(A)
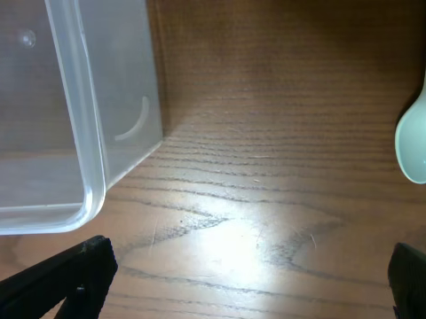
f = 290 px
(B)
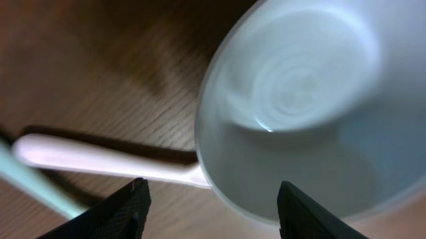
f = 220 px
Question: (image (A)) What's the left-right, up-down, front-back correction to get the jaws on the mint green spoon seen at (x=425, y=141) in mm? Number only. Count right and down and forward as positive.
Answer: [+111, -7, +96]

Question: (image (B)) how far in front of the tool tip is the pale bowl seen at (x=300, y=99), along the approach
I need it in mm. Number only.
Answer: 52

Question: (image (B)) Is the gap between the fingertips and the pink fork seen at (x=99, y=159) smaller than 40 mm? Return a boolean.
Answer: false

